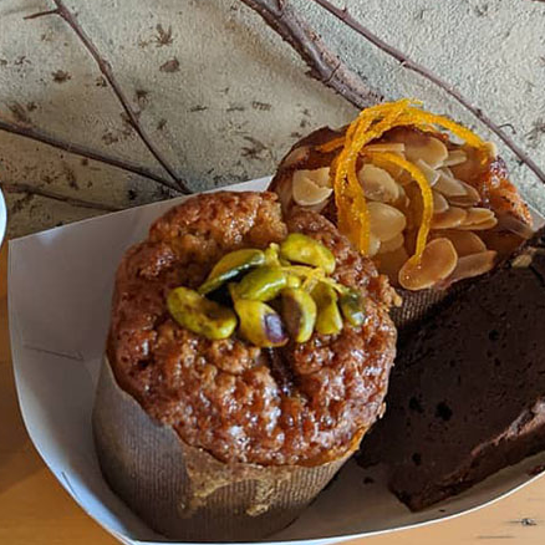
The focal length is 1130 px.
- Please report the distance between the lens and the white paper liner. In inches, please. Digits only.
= 13.3
